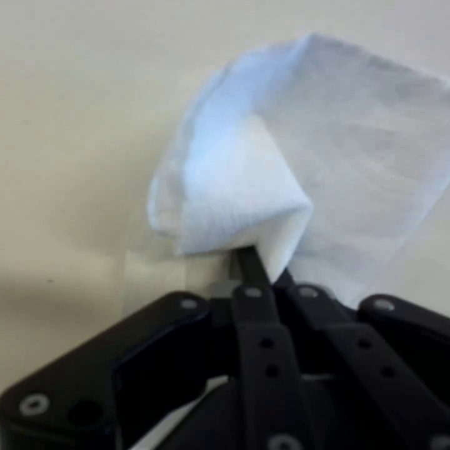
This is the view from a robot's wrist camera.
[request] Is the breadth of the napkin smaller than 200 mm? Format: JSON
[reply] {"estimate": true}
